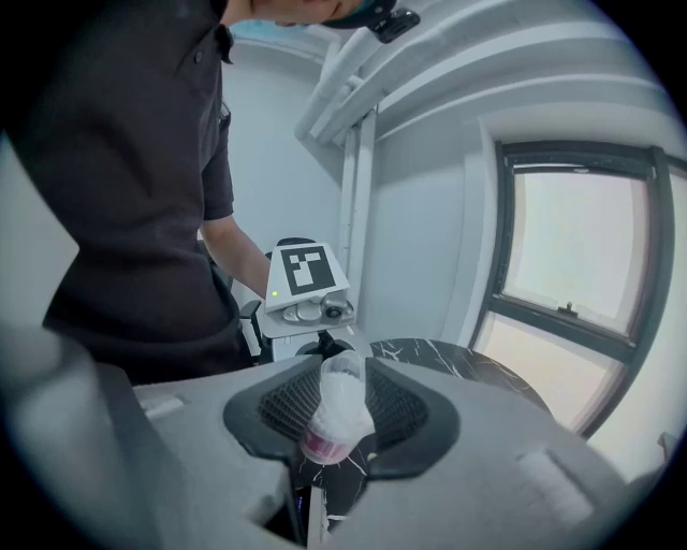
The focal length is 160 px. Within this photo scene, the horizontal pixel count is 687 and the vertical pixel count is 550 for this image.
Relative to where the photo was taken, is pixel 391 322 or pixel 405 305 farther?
pixel 391 322

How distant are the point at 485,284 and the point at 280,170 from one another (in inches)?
61.15

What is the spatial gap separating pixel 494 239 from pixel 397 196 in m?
0.602

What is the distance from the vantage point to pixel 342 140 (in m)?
1.154

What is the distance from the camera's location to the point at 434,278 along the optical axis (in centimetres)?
75.7

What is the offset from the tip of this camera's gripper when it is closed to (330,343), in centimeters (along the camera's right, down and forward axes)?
(-1.1, 2.3, 6.9)

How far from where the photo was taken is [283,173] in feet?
3.568

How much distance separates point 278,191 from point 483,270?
4.580 ft

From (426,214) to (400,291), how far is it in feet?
1.535

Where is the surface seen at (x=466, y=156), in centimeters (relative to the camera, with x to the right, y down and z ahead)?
(54.0, -53.8, 52.5)

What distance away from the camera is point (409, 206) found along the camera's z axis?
85.9 centimetres

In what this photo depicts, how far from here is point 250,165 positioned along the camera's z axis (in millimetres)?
960

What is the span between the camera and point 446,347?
2.054 feet

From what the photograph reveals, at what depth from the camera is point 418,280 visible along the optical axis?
0.844 meters

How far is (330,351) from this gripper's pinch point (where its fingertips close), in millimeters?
79

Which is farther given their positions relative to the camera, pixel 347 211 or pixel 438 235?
pixel 347 211

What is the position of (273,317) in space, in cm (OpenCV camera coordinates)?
(-7.8, 4.4, 16.3)

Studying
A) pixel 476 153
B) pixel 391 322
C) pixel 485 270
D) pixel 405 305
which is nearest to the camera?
pixel 476 153

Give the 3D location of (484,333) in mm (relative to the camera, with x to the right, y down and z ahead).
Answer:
(833, 343, 766)

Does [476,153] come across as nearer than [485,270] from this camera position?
Yes

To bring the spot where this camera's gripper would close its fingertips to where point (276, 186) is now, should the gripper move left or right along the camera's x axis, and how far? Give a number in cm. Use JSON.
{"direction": "left", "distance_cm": 52.1}

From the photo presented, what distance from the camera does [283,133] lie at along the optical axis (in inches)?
39.09

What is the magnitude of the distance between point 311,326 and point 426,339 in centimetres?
71.4

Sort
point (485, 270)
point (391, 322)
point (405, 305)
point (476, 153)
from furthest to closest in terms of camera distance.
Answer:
point (391, 322) > point (405, 305) > point (485, 270) > point (476, 153)

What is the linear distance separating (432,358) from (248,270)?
0.692 meters

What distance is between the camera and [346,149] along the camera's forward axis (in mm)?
987

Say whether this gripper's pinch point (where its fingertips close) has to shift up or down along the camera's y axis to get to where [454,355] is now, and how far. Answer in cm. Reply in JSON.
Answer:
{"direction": "down", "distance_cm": 28.1}
